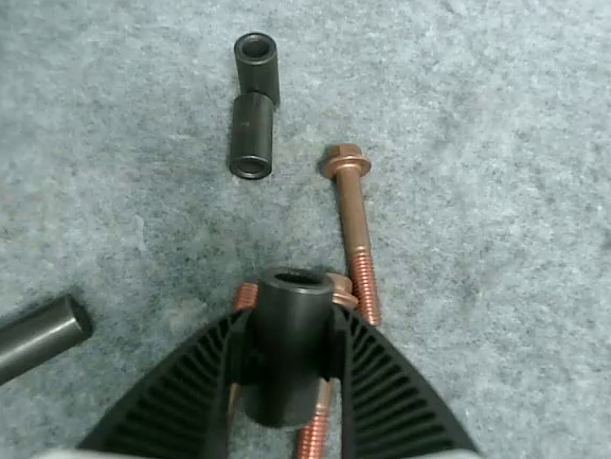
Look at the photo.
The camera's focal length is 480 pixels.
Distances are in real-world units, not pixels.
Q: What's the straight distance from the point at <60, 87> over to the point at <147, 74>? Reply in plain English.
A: The point at <147, 74> lies at a distance from the point at <60, 87> of about 3.8 cm.
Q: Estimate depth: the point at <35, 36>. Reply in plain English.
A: The distance from the camera to the point at <35, 36> is 23.3 cm.
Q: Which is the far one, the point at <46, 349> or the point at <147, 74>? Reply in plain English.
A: Comparing the point at <147, 74> and the point at <46, 349>, the more distant object is the point at <147, 74>.
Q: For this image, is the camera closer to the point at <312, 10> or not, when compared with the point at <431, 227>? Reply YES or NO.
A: NO
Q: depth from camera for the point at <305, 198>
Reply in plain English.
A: The distance from the camera to the point at <305, 198> is 19.8 cm.
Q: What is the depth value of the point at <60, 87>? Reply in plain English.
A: The range from the camera to the point at <60, 87> is 21.9 cm.
